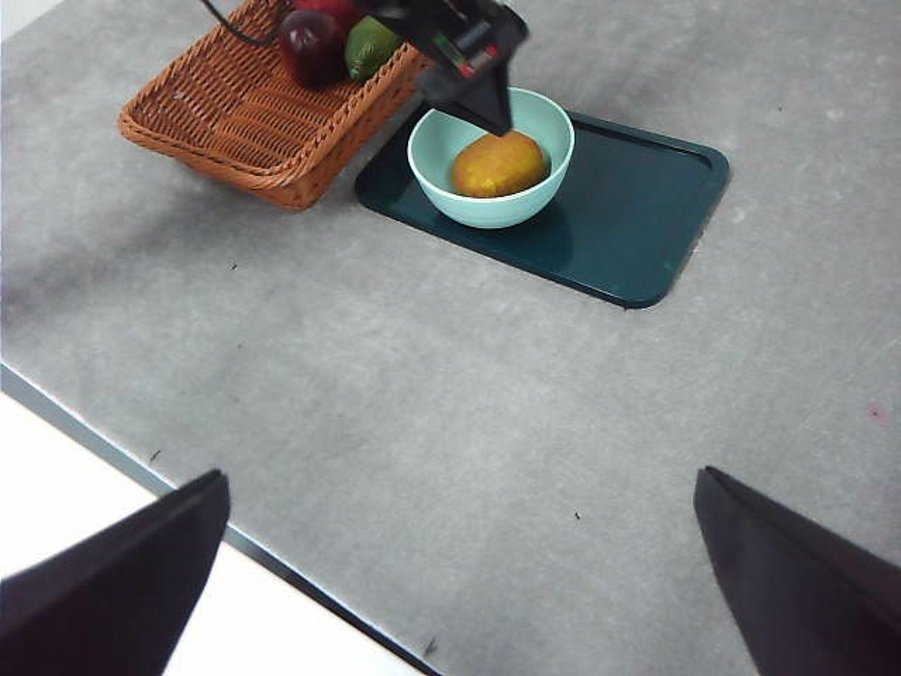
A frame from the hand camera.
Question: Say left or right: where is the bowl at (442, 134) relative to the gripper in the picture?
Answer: Left.

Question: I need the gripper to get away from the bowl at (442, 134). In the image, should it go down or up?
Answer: Down.

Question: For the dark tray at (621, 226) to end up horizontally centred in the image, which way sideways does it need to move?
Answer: Left.

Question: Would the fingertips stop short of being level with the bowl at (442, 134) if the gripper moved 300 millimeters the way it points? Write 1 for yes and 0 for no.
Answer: 1

